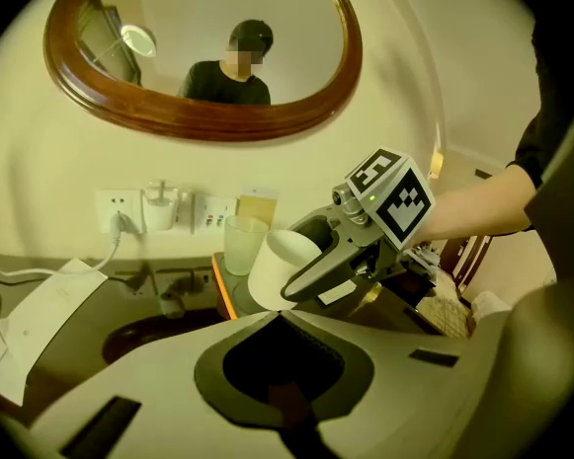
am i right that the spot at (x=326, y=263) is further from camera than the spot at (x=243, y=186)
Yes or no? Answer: No.
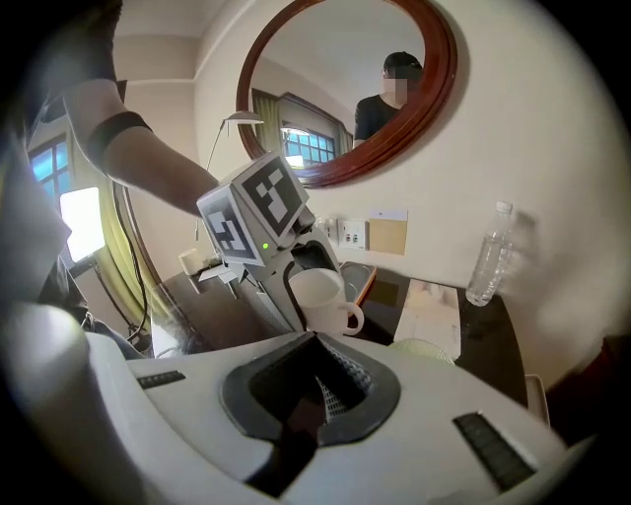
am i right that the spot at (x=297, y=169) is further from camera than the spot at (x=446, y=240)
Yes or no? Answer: Yes.
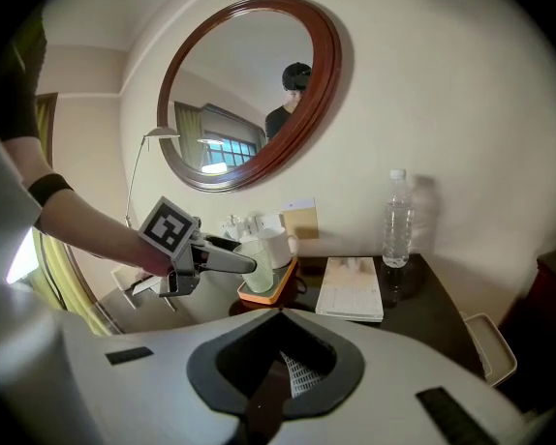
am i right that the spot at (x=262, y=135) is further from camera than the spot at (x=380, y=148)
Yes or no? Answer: Yes.
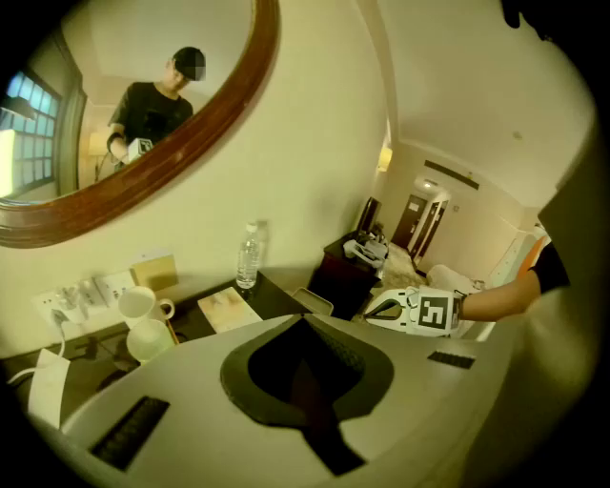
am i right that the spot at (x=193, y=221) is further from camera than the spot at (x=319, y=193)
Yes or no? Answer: No.
